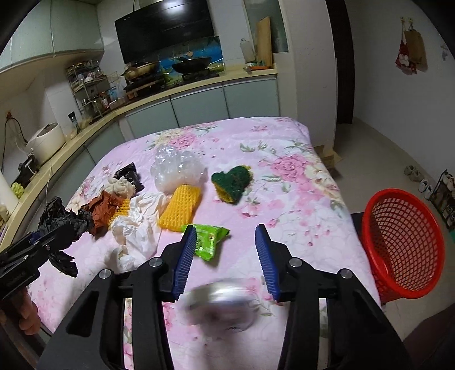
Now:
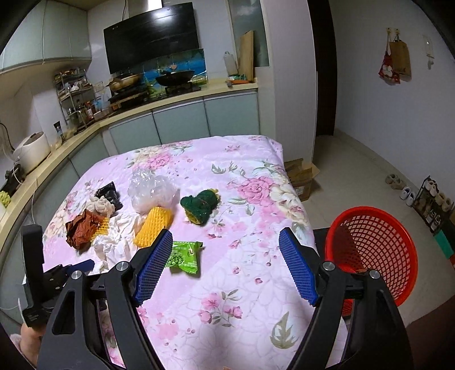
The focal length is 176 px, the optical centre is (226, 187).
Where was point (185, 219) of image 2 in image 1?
[215, 198]
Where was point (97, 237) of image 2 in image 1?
[116, 218]
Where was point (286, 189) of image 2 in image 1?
[320, 167]
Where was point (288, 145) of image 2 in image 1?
[309, 131]
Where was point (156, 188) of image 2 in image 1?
[184, 163]
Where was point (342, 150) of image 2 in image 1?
[361, 139]
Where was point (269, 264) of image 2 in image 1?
[310, 244]
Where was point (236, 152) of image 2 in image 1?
[264, 132]
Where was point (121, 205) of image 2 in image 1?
[143, 187]
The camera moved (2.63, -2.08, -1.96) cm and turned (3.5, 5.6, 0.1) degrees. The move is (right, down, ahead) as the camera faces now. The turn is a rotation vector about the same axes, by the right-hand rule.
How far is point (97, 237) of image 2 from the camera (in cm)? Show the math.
Same point in image 1: (116, 218)
Lens distortion: too large to triangulate
Depth: about 21.0 cm
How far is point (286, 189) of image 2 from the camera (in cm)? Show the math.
Same point in image 1: (320, 167)
Lens distortion: too large to triangulate
Depth: about 31.1 cm
